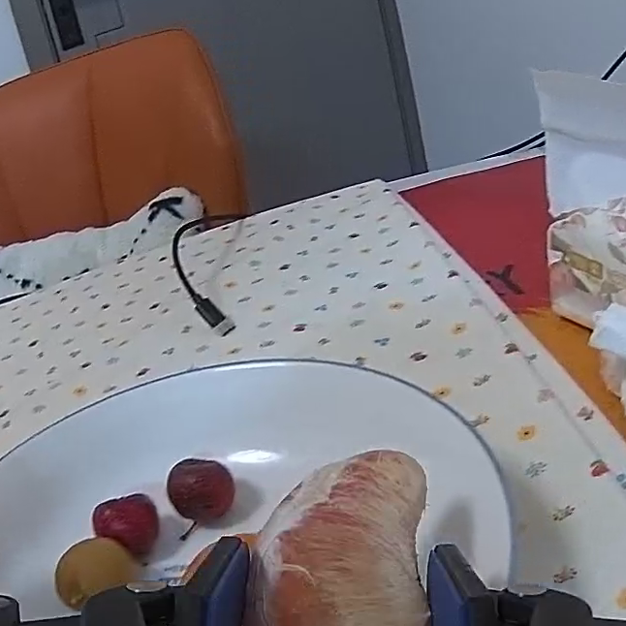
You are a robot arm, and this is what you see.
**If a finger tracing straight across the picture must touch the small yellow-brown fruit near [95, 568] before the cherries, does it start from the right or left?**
left

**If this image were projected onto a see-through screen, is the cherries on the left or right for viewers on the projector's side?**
left

